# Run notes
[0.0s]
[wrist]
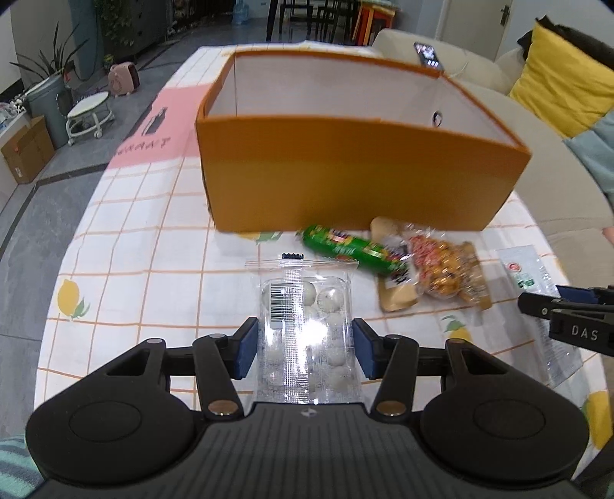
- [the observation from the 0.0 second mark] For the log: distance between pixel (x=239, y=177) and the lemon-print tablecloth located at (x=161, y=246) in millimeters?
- about 101 mm
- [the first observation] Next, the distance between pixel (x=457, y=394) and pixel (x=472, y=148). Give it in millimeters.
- about 204 mm
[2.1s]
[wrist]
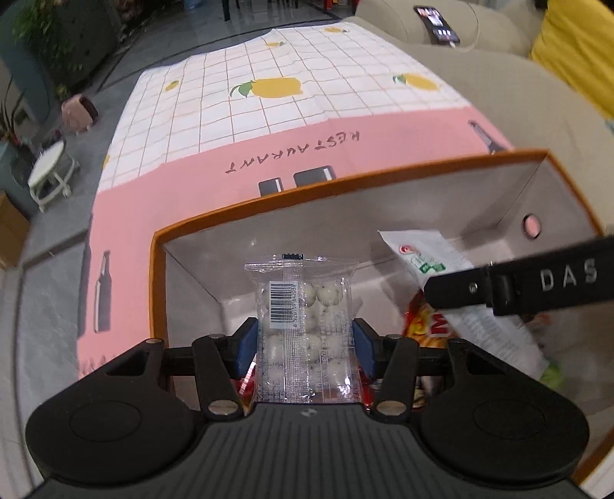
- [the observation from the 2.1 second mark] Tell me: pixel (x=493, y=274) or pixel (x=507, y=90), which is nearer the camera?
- pixel (x=493, y=274)
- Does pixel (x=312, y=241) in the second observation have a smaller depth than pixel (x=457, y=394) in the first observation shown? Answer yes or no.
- no
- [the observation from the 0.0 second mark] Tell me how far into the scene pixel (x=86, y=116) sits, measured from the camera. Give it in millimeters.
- about 1064 mm
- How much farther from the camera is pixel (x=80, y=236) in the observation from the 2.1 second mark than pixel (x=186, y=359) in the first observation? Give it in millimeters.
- 727 mm
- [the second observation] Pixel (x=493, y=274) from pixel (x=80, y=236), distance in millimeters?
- about 1172 mm
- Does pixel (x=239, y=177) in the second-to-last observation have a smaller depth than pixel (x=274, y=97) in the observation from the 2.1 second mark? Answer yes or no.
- yes
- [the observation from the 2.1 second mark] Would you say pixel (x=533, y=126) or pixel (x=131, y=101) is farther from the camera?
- pixel (x=131, y=101)
